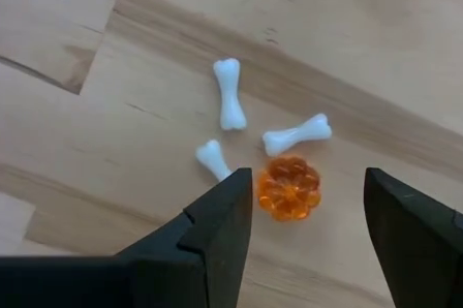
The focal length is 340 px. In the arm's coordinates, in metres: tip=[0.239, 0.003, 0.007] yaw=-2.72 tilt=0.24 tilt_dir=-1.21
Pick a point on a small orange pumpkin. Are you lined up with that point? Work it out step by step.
Small orange pumpkin: at (288, 188)
Where the gripper would land: (311, 176)
Gap right in the picture ≈ -0.008 m
Gap up in the picture ≈ -0.004 m
Picture right, in the arm's axes = (cos(yaw), sin(yaw)) = (cos(-2.72), sin(-2.72)) = (-0.912, -0.409)
Picture up, in the arm's axes = (-sin(yaw), cos(yaw)) = (0.409, -0.912)
Move = gap right * picture right + gap up * picture up = -0.008 * (-0.912, -0.409) + (-0.004) * (0.409, -0.912) = (0.006, 0.007) m
New position = tip + move = (0.239, 0.003) + (0.006, 0.007) = (0.245, 0.010) m
Length of the move = sqrt(0.006^2 + 0.007^2) = 0.009 m
Lined up (within 0.02 m)? 0.009 < 0.02, so yes
